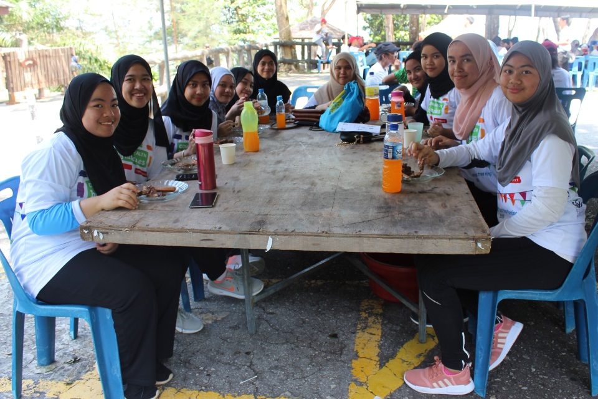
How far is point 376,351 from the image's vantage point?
98.3 inches

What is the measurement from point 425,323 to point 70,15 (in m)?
28.0

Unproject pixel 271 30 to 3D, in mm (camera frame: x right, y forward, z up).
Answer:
(-1591, 26438, 9670)

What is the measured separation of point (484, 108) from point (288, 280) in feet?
5.50

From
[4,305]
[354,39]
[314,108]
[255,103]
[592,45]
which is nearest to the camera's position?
[4,305]

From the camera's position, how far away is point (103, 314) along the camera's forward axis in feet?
6.68

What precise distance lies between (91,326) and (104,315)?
2.9 inches

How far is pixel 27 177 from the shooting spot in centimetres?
199

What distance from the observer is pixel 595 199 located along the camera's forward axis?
4.69 m

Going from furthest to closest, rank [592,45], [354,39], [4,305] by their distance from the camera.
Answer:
[354,39], [592,45], [4,305]

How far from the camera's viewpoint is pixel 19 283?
2018mm

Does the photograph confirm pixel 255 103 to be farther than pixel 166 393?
Yes

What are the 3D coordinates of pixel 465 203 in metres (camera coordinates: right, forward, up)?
(0.72, 1.99, -0.02)

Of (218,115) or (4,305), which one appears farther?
(218,115)

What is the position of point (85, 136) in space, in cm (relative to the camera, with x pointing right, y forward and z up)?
(-103, 222, 30)

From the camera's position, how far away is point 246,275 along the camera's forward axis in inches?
102

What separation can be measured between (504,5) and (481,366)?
1337cm

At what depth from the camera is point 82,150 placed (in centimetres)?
216

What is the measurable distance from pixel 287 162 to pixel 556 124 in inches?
56.5

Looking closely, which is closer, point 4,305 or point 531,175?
point 531,175

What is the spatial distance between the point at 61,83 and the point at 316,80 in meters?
8.27

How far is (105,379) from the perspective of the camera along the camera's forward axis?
2.07 metres

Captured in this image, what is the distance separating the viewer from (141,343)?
2.10m
